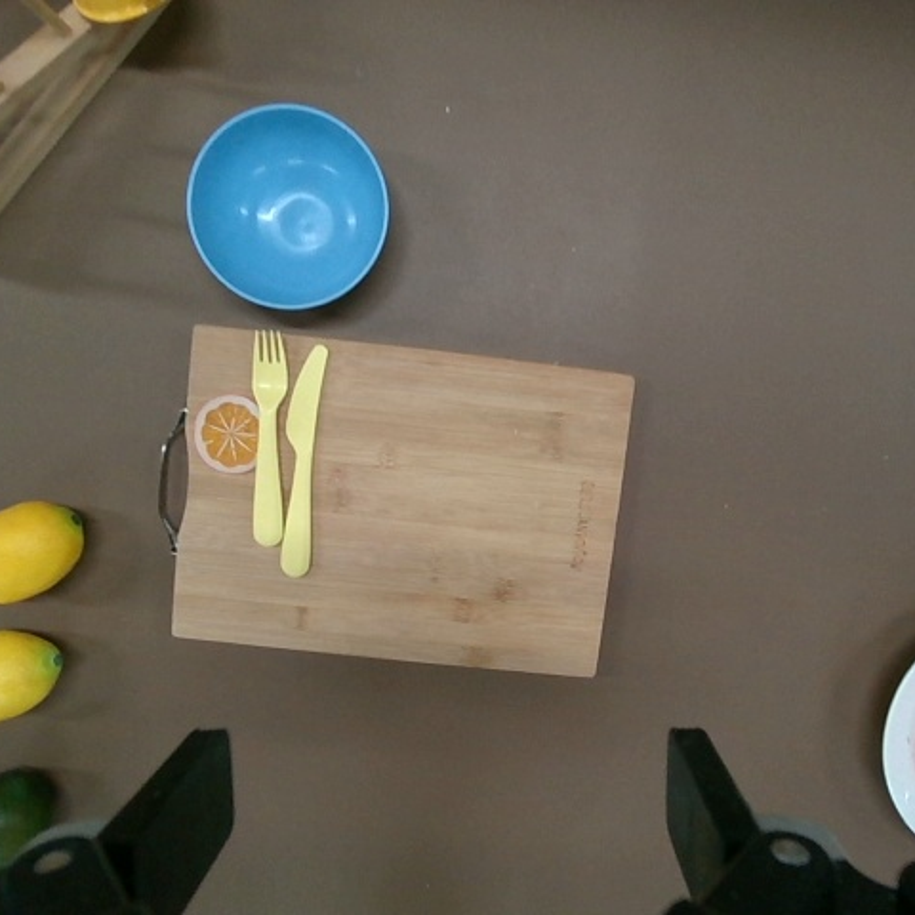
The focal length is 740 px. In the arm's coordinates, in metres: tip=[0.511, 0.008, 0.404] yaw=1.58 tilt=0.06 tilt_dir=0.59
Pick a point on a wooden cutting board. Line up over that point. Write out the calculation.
Wooden cutting board: at (467, 471)
Going straight down, the gripper lands at: (467, 475)
Error right in the image ≈ 0.001 m
Error up in the image ≈ 0.003 m
Image right, in the arm's axes = (cos(yaw), sin(yaw)) = (cos(1.58), sin(1.58)) = (-0.009, 1.000)
Image up, in the arm's axes = (-sin(yaw), cos(yaw)) = (-1.000, -0.009)
Move = error right × image right + error up × image up = 0.001 × (-0.009, 1.000) + 0.003 × (-1.000, -0.009) = (-0.003, 0.001) m
Target = tip + move = (0.511, 0.008) + (-0.003, 0.001) = (0.508, 0.009) m
Length of the move = √((-0.003)² + 0.001²) = 0.003 m
Lined up before moving (within 0.02 m)? 0.003 < 0.02, so yes
